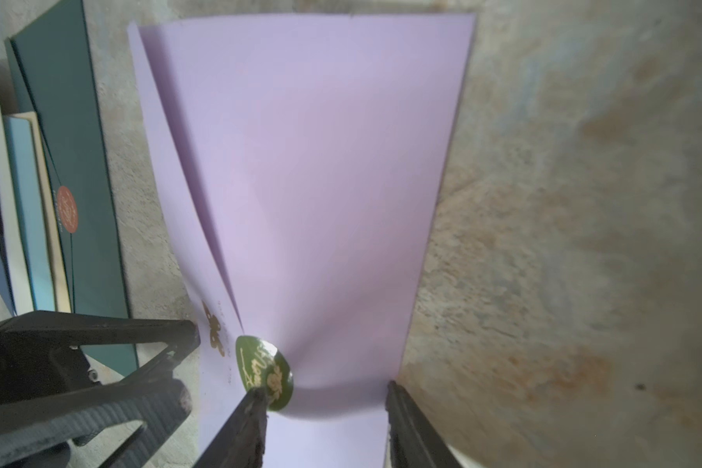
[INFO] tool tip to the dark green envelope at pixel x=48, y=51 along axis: 13.1 cm
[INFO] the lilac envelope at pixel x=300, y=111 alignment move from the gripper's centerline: 0.9 cm to the left, 8.7 cm up
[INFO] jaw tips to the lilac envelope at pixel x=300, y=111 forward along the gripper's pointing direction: 3.2 cm
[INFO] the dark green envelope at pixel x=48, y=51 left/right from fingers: 17.2 cm to the left
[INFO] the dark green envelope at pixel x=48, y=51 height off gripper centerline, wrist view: 11.7 cm up
